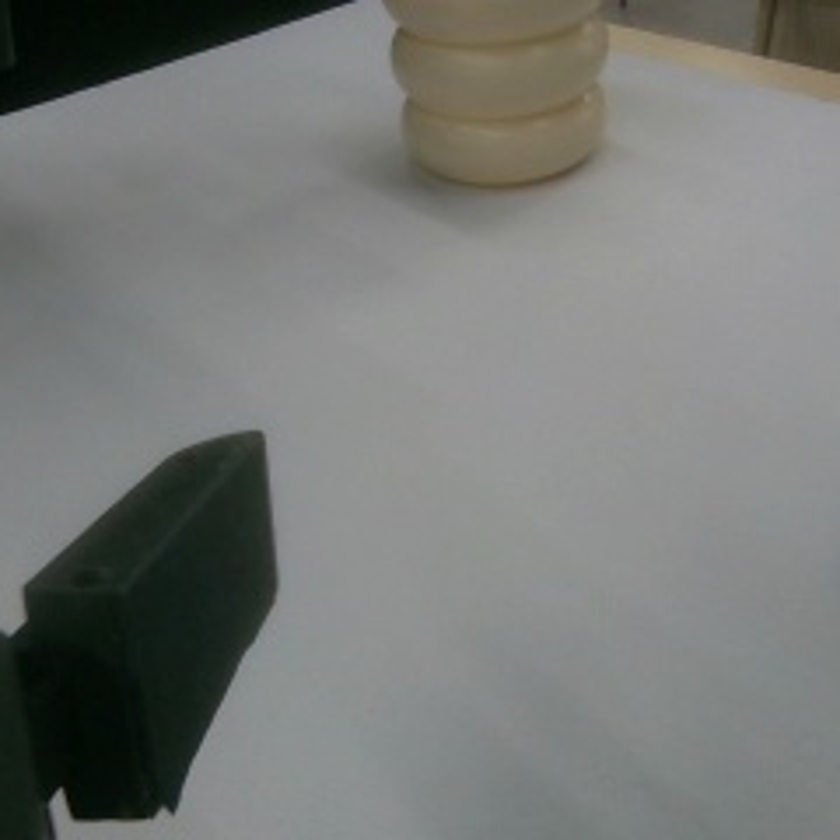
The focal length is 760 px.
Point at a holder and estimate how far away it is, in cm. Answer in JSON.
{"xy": [502, 89], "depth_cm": 32.7}
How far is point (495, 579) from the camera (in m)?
0.21
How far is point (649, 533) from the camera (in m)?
0.21
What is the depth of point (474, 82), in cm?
32.8
